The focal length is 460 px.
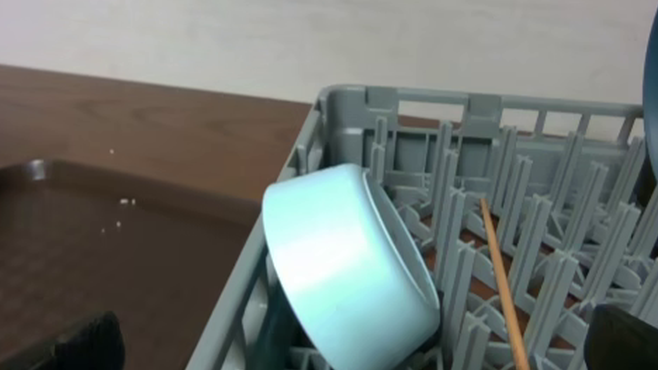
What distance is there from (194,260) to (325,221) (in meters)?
0.185

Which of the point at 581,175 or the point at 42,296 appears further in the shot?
the point at 581,175

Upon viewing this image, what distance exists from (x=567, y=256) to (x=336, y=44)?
440 mm

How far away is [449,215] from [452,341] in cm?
7.6

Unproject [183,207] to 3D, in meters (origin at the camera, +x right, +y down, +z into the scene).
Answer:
(-0.131, 0.020, 0.421)

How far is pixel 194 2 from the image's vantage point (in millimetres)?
624

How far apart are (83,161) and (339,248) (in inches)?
15.96

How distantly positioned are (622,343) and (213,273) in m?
0.308

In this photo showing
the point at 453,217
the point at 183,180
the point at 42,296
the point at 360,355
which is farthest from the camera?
the point at 183,180

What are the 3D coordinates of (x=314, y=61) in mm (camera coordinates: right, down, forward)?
(-19, -166, 613)

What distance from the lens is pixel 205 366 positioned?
0.169 metres

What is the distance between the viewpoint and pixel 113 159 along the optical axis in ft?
1.657

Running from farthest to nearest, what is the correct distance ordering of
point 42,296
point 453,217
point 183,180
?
point 183,180, point 42,296, point 453,217

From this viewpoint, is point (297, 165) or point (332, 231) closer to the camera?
point (332, 231)

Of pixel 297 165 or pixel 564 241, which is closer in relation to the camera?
pixel 297 165

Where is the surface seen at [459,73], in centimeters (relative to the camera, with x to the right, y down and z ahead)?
(16.4, -14.0, 56.4)

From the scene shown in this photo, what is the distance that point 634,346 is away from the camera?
70 mm

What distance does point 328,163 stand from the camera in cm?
42.6

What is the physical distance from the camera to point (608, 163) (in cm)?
40.7

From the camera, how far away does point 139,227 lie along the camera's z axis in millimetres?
396

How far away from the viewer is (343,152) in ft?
1.457

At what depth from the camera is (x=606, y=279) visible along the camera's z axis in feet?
0.984
